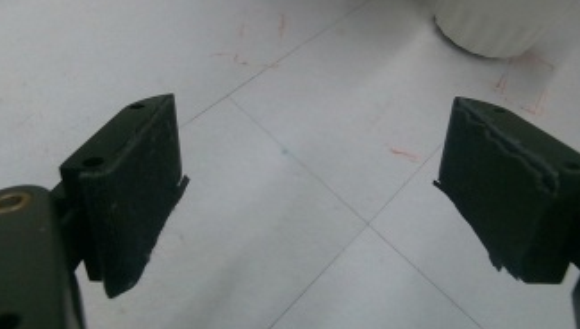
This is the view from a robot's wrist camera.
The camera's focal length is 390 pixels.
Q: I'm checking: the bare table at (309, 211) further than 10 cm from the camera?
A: yes
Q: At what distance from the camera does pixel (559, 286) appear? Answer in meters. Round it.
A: 0.16 m
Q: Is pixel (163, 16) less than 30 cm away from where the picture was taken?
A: yes
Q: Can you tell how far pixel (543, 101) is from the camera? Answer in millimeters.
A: 211 mm
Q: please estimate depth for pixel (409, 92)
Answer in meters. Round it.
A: 0.20 m
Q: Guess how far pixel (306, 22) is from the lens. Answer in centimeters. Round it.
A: 22 cm
